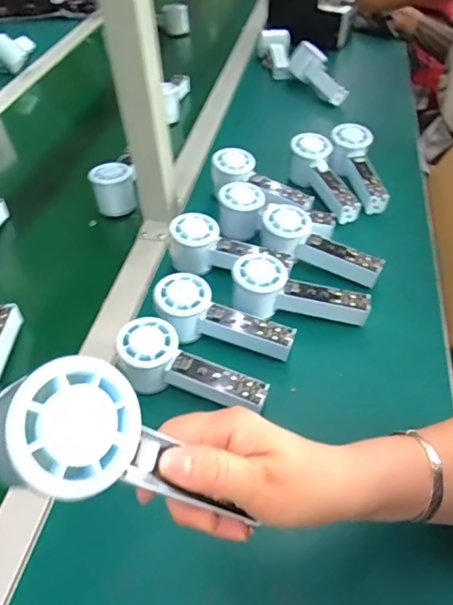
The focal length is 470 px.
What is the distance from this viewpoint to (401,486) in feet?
0.91

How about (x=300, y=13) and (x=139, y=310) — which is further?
(x=300, y=13)

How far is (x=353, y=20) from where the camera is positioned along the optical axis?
1.07m

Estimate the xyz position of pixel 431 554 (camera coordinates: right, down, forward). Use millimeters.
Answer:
(166, 204, 379)

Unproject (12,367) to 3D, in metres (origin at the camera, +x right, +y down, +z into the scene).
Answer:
(-0.238, 0.072, 0.518)

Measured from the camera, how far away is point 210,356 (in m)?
0.52

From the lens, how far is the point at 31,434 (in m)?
0.19

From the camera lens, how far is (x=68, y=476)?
192 millimetres

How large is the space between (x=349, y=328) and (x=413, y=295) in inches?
3.83

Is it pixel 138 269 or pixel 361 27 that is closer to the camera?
pixel 138 269

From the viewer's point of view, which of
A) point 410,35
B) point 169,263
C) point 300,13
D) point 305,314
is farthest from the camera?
point 410,35

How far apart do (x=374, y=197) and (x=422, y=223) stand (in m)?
0.08

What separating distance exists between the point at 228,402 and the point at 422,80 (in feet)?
4.91

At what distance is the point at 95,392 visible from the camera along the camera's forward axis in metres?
0.21

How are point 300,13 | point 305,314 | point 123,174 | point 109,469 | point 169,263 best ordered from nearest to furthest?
1. point 109,469
2. point 305,314
3. point 169,263
4. point 123,174
5. point 300,13

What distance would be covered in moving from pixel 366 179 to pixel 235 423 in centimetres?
51.0

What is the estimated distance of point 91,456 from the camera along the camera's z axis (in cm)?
20.0

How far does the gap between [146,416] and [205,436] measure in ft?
0.78

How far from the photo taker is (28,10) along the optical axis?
1.27 meters

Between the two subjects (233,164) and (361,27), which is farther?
(361,27)

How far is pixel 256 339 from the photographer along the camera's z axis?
0.48m

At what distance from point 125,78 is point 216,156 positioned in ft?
0.59

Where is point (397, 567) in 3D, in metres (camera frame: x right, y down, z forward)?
(0.140, 0.216, 0.381)
